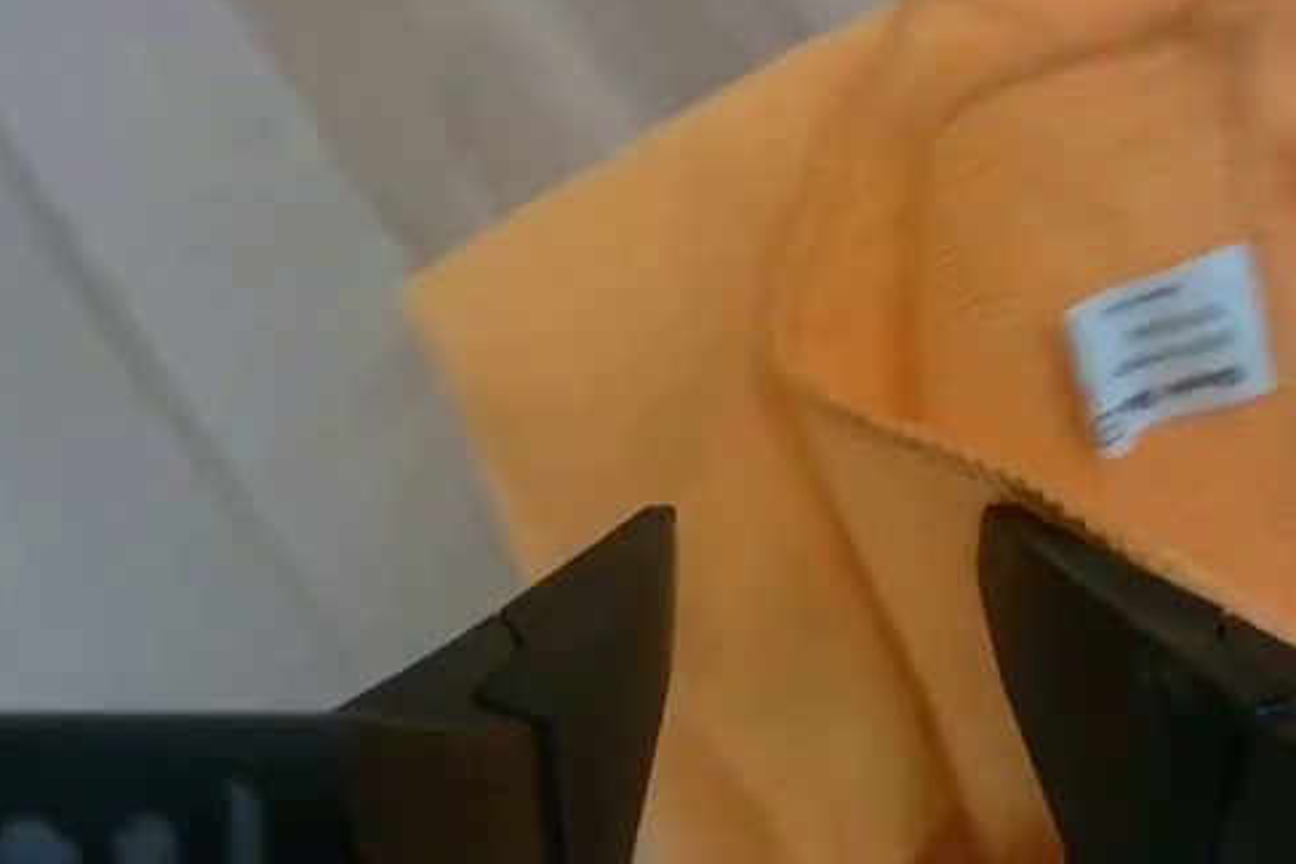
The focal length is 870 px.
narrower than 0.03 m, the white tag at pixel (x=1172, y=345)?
Yep
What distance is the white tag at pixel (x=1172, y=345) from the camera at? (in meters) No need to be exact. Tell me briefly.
The white tag at pixel (x=1172, y=345) has a depth from the camera of 0.12 m.
